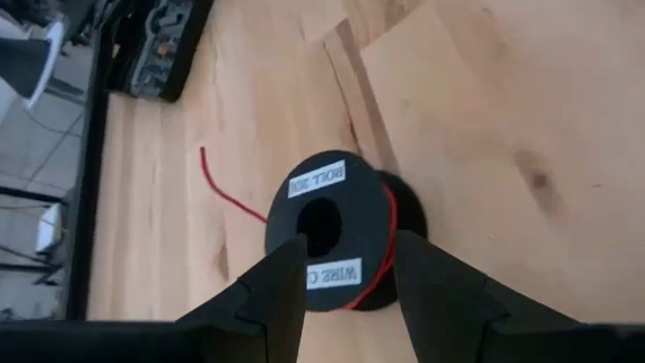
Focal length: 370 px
1. Say which is more distant from the camera: point (606, 27) or point (158, 251).
point (158, 251)
2. So how far away from us is point (85, 261) in this picture in cm?
about 38.8cm
3. quick q: point (401, 122) farther from cam than point (390, 356)? (Y/N)
Y
4. How far away from the viewer does point (280, 8) sit in cm?
about 27.7cm
5. Any idea how far point (280, 8) is from point (401, 122) in cm?
about 15.7cm
6. Along the viewing direction, how far away is point (519, 284) in cm?
about 13.1cm
7. What is the distance between point (158, 251) and point (85, 261), measured point to point in cm?
about 14.7cm
